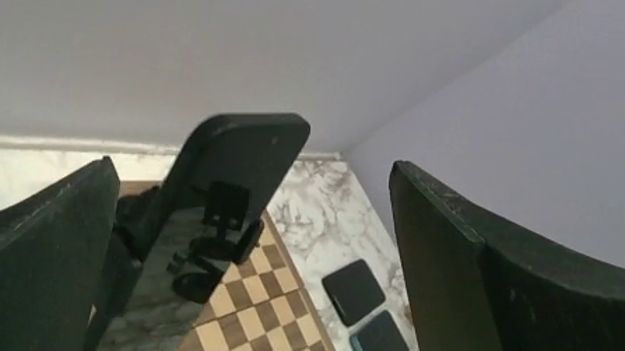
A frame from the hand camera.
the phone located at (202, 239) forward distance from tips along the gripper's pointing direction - 11mm
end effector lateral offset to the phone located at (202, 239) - 21mm to the left
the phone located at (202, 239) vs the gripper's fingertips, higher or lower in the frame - lower
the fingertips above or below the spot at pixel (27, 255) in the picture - above
